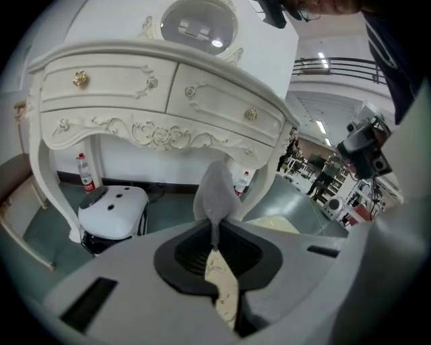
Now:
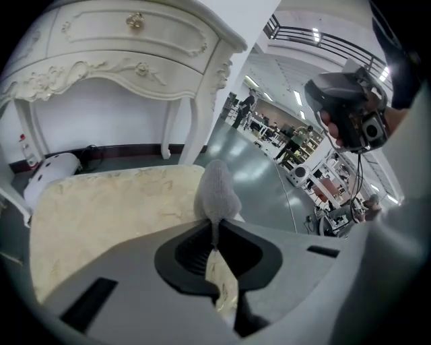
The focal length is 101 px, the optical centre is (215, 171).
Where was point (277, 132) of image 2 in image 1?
[305, 163]
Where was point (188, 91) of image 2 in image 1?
[265, 160]
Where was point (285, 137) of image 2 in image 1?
[314, 167]
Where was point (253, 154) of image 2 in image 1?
[285, 189]
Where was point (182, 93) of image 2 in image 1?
[263, 163]
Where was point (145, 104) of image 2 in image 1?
[207, 153]
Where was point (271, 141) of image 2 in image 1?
[299, 173]
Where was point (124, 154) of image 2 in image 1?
[182, 192]
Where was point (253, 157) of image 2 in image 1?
[285, 192]
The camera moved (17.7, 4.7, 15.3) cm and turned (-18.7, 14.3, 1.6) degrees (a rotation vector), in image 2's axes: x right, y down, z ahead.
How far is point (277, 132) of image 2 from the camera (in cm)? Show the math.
Match in image 1: (305, 163)
Lens distortion: too large to triangulate
Estimated depth: about 511.5 cm
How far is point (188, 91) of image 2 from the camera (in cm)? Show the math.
Match in image 1: (265, 160)
Lens distortion: too large to triangulate
Estimated depth: about 23.7 cm
